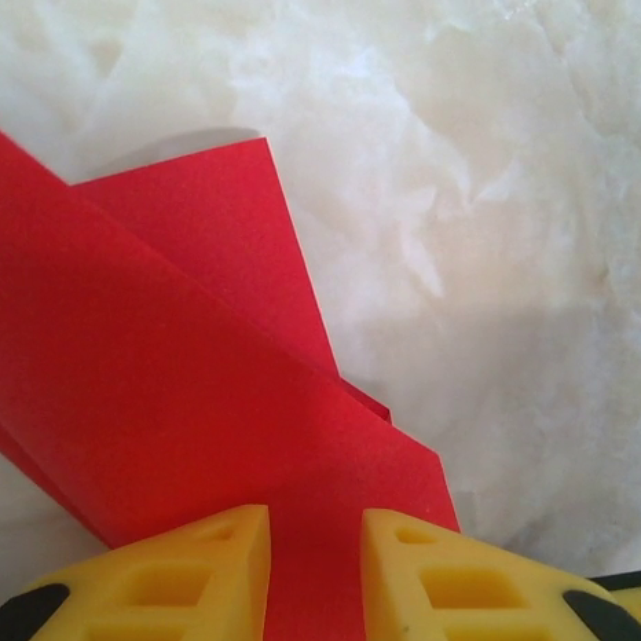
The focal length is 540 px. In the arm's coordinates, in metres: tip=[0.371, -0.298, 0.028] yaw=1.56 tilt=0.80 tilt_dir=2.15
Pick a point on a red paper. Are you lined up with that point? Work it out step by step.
Red paper: pixel (161, 411)
Spot straight below the gripper: (294, 521)
Gap right in the image ≈ -0.024 m
Gap up in the image ≈ 0.023 m
Image right, in the arm's axes = (cos(yaw), sin(yaw)) = (cos(1.56), sin(1.56)) = (0.011, 1.000)
Image up, in the arm's axes = (-sin(yaw), cos(yaw)) = (-1.000, 0.011)
Move = gap right × image right + gap up × image up = -0.024 × (0.011, 1.000) + 0.023 × (-1.000, 0.011) = (-0.023, -0.024) m
New position = tip + move = (0.371, -0.298) + (-0.023, -0.024) = (0.348, -0.322) m
Distance to move = √((-0.023)² + (-0.024)²) = 0.033 m
Lined up (within 0.02 m)? 0.033 ≥ 0.02, so no
